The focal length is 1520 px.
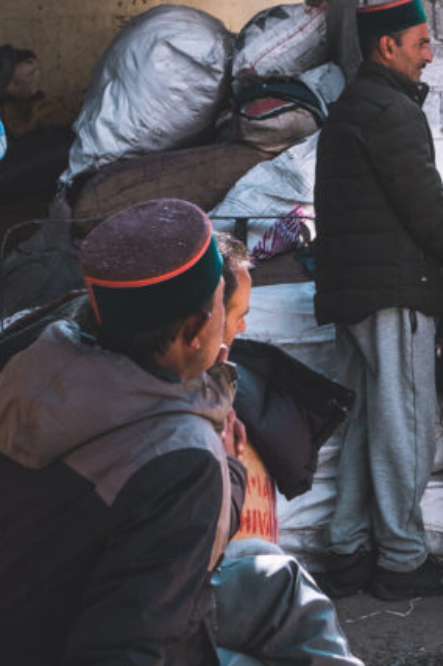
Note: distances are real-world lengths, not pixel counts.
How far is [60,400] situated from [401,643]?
2.88 metres

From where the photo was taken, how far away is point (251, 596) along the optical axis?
308 centimetres

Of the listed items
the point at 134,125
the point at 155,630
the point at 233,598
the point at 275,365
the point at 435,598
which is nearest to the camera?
the point at 155,630

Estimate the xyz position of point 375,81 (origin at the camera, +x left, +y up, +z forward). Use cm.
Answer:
(-56, 91, 549)

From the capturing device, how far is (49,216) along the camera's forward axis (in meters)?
7.39

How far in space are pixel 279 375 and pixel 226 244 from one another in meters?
0.62

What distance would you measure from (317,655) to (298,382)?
1.43 meters

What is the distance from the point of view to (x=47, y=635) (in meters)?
2.68

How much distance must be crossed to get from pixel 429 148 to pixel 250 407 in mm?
1666

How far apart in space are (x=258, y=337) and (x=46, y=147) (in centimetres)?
247

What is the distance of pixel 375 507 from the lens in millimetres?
5658

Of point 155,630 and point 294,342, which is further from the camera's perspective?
point 294,342

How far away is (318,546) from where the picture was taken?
5812 mm

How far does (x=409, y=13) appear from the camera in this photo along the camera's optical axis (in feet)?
17.9

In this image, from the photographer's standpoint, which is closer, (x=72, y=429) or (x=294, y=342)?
(x=72, y=429)

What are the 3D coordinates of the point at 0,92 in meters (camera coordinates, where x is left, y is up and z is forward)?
(1.20, 1.30, 8.28)

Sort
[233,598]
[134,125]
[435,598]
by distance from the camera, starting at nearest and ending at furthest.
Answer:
[233,598]
[435,598]
[134,125]

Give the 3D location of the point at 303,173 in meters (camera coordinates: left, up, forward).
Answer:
(-0.32, 0.63, 6.02)

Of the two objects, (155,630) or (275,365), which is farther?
(275,365)

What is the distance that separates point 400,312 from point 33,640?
2.99 m

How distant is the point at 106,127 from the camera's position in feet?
22.6

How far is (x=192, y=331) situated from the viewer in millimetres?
2682

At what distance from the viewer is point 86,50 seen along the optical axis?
356 inches
